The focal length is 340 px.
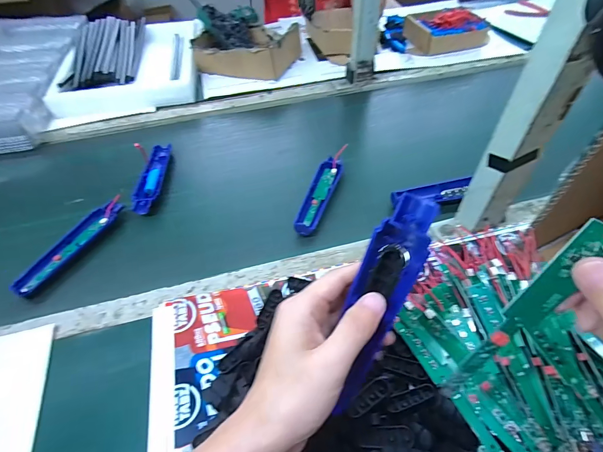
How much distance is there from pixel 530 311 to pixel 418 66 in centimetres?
80.2

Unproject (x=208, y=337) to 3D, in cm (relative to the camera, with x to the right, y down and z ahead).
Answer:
(-10.4, 12.5, 38.6)

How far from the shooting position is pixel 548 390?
294 millimetres

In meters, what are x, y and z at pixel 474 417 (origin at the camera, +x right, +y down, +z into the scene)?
(0.156, 0.173, 0.312)

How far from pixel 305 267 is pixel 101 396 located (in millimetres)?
270

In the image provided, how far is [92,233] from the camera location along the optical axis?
0.503m

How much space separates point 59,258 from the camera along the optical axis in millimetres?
475

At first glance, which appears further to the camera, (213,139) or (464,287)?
(213,139)

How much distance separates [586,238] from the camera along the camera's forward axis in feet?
0.556

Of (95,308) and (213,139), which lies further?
(213,139)

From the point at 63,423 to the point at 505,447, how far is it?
1.372ft

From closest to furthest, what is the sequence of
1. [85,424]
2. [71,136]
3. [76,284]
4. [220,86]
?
[85,424]
[76,284]
[71,136]
[220,86]

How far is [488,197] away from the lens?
42.9 centimetres

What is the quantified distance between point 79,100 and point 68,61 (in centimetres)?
15.1

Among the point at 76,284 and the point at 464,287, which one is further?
the point at 76,284

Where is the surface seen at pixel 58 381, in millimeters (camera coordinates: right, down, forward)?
(-257, 164, 364)

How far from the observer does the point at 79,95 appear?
28.37 inches

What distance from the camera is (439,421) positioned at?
12.33 inches

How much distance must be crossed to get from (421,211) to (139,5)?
2.461 m

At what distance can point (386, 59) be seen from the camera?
0.858 metres

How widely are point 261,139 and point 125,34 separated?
507mm

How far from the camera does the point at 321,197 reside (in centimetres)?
54.0

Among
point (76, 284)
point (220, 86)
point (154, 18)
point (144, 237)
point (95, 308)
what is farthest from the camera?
point (154, 18)
